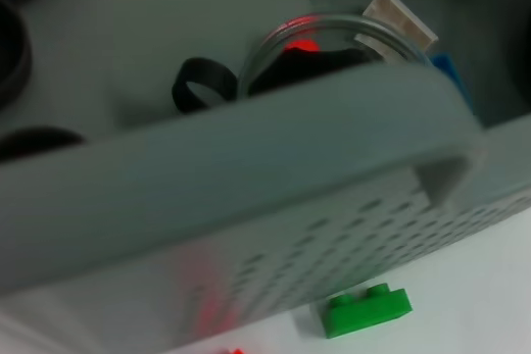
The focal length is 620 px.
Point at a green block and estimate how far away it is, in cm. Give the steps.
Position in the image: (348, 315)
Edges: (323, 320), (407, 296)
Size in the image = √((407 − 323)² + (320 − 296)²) = 87 px
Physical size ≈ 3.4 cm
Distance = focal length × physical size / size in the image = 620 × 3.4 / 87 = 24.2 cm
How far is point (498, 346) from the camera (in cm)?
25.6
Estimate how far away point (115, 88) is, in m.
0.259
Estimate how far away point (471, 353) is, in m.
0.254
